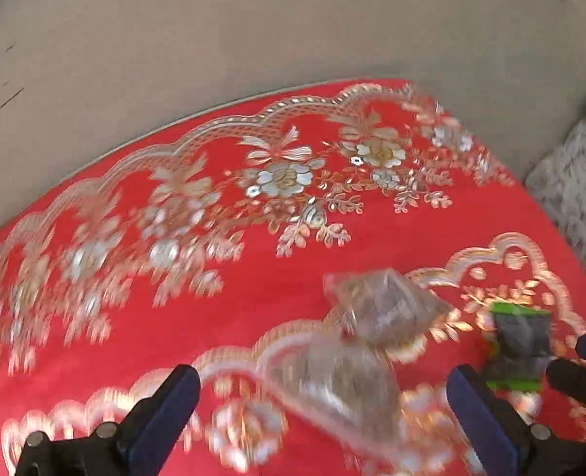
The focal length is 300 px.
Prompt: What distance is there between point [243, 353] and point [299, 330]?
Options: 0.5 cm | 1.0 cm | 2.0 cm | 4.0 cm
Response: 4.0 cm

Prompt: Is point [103, 316] more remote from the camera than point [445, 333]?
Options: Yes | No
Response: Yes

Prompt: Depth ordering question: point [423, 229] in front of point [299, 330] relative to the camera?
Options: No | Yes
Response: No

